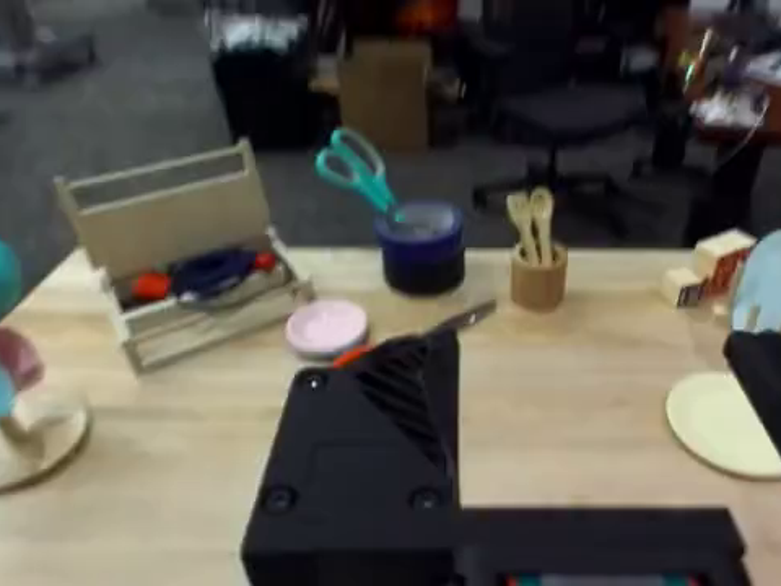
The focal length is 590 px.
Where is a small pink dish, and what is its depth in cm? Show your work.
Pixel: (327, 327)
Edge pixels: (285, 329), (366, 329)
Size in pixels = 366 - 285 = 81 px
Real size ~ 8.1 cm
Distance from the camera = focal length * real size / size in pixels = 590 * 8.1 / 81 = 59.0 cm
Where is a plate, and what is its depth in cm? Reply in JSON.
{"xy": [711, 415], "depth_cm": 51.2}
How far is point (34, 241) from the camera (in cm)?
249.1
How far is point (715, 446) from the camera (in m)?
0.485
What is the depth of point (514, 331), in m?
0.609
